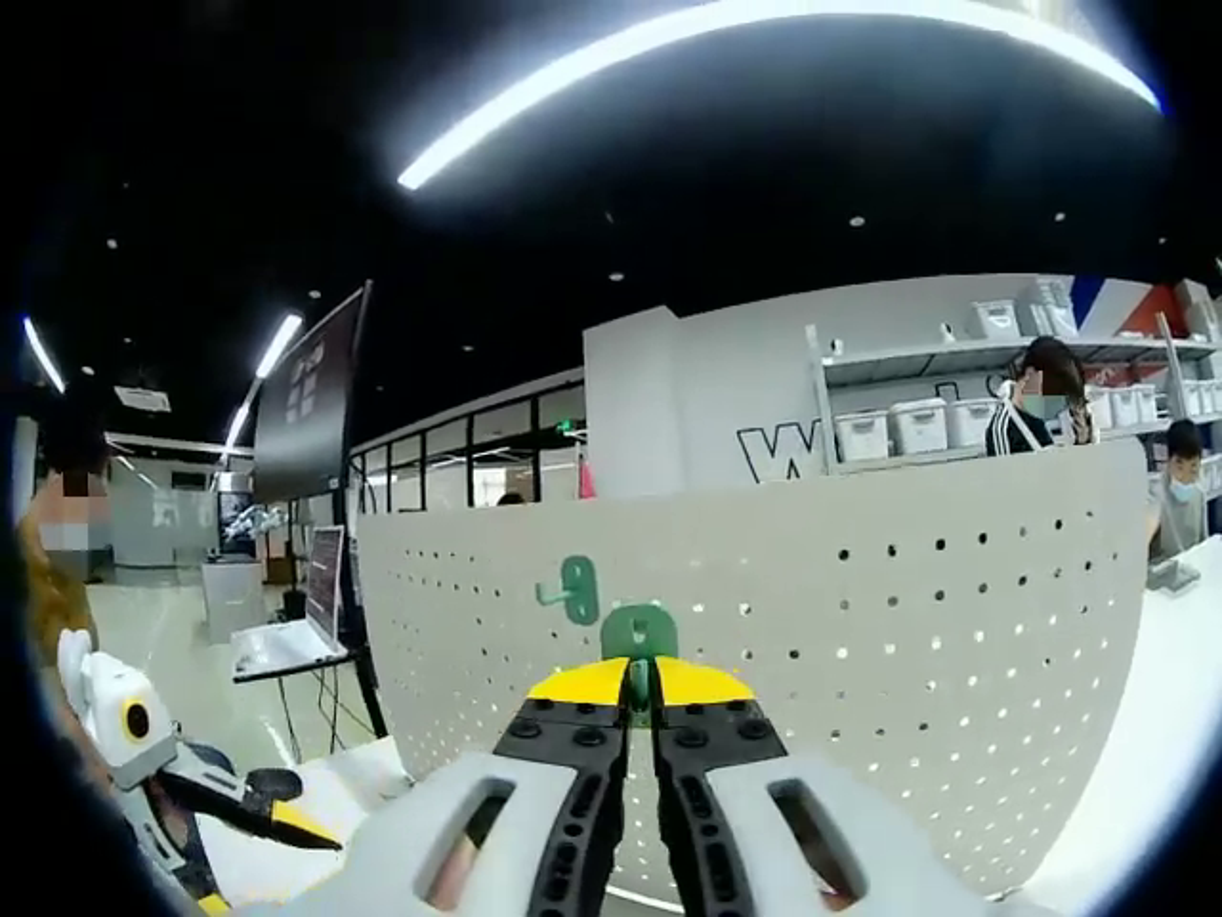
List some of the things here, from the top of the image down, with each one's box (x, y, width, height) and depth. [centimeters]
large black display screen: [254, 288, 113, 216], 56.6 cm
white storage bin: [888, 397, 59, 58], 164.7 cm
white storage bin: [945, 397, 54, 52], 151.5 cm
white storage bin: [834, 411, 54, 51], 177.4 cm

